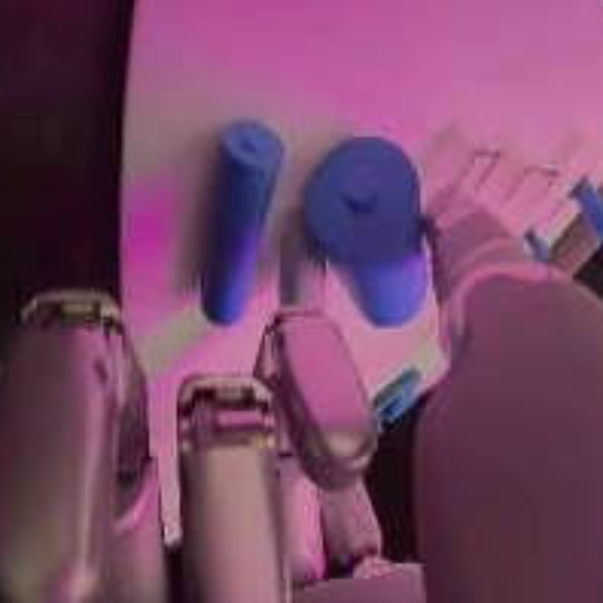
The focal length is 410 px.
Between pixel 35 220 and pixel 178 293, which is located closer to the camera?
pixel 35 220

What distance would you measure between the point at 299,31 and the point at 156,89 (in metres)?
0.033

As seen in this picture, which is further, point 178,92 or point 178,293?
point 178,293

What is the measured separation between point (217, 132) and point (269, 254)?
0.049 metres

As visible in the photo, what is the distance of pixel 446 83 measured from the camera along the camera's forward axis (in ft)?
0.392

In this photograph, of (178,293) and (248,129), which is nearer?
(248,129)

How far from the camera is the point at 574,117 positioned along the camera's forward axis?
174mm

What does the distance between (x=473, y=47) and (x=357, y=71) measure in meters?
0.043

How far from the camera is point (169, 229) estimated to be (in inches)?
4.22

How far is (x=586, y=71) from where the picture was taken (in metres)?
0.150

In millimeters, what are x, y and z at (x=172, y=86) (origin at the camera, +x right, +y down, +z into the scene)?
(-28, -35, 81)

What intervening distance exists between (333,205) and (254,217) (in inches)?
1.35

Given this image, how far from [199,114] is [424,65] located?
0.216ft

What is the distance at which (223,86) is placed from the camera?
87mm

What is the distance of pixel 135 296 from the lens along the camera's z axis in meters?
0.116

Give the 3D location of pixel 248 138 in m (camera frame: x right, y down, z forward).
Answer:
(-0.012, -0.029, 0.089)

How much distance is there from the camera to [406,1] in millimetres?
92

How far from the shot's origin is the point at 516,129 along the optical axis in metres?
0.158

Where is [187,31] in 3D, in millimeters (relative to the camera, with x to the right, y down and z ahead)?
(-24, -42, 75)

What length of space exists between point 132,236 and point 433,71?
3.66 inches

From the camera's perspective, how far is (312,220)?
12.2 cm
